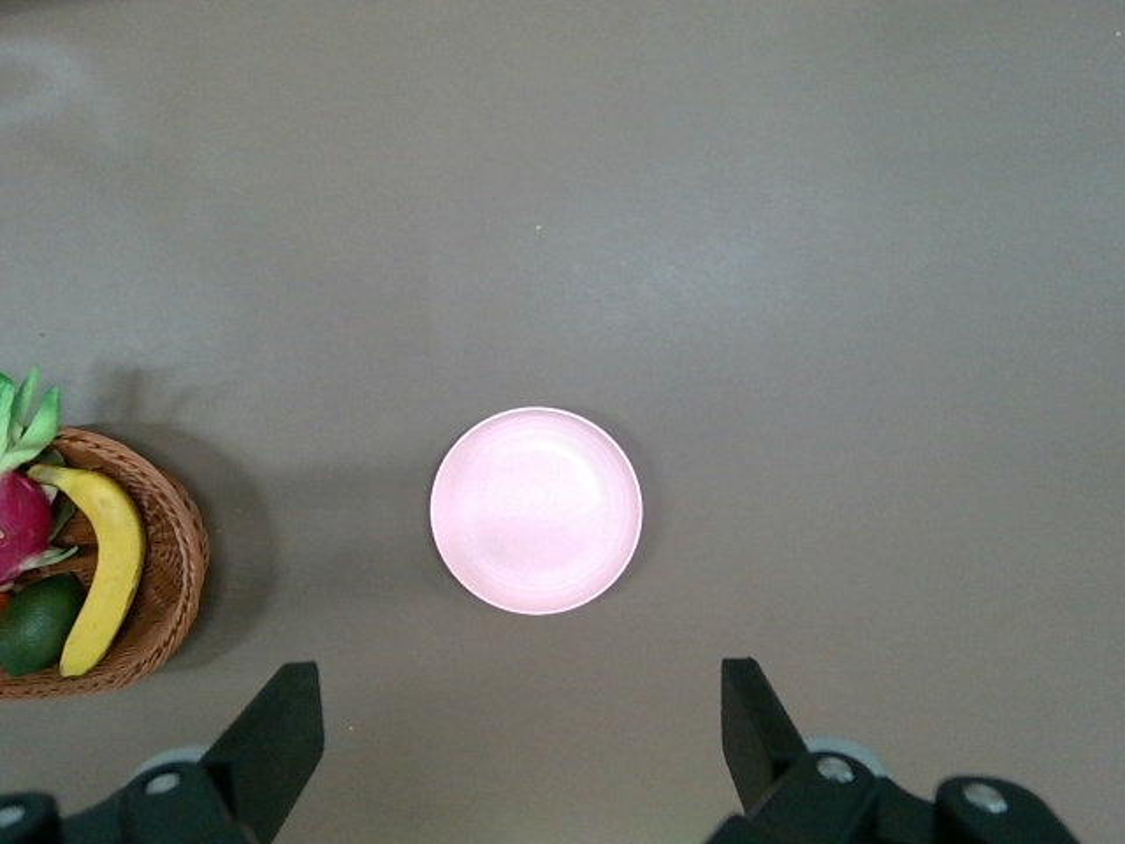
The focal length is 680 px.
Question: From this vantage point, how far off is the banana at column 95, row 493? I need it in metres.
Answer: 0.602 m.

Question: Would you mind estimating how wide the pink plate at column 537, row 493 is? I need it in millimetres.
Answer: 197 mm.

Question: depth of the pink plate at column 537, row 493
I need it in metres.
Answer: 0.652 m.

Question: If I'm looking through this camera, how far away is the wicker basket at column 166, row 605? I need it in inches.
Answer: 25.8 in.

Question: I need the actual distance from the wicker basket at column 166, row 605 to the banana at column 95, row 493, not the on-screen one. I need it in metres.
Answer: 0.130 m.

